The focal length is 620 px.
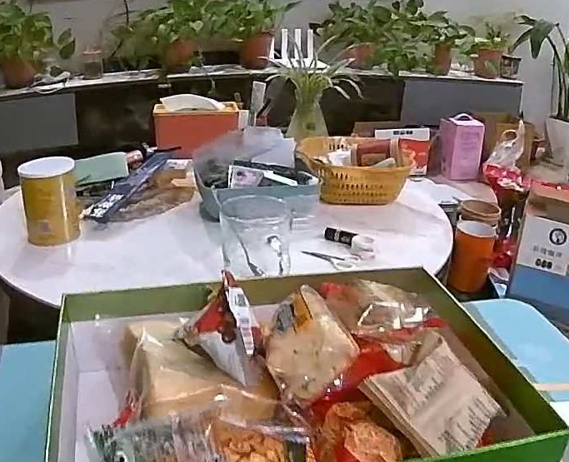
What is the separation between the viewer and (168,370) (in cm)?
33.8

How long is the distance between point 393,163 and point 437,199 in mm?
208

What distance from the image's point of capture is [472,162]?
2.62m

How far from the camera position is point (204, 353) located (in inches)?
13.81

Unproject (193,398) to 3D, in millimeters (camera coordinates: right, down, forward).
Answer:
(-48, 89, 323)

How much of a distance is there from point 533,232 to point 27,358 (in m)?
0.65

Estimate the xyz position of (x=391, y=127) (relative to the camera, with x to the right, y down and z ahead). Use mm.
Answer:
(461, -453, 2662)

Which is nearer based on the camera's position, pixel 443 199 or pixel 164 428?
pixel 164 428

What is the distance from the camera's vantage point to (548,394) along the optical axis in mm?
448

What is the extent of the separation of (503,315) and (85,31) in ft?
7.36

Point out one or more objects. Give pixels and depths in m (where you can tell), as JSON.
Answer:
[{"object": "glass", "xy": [256, 235]}, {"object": "yellow can", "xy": [49, 201], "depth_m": 0.867}, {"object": "round white table", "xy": [147, 260], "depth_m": 0.851}]

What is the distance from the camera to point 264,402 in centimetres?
33.2

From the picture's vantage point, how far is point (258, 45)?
2.48 metres

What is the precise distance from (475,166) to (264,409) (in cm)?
248.6

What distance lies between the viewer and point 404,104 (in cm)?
268.4

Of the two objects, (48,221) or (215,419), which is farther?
(48,221)

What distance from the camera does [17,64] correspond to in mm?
2158

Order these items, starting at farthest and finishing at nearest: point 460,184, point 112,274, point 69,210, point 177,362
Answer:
point 460,184, point 69,210, point 112,274, point 177,362
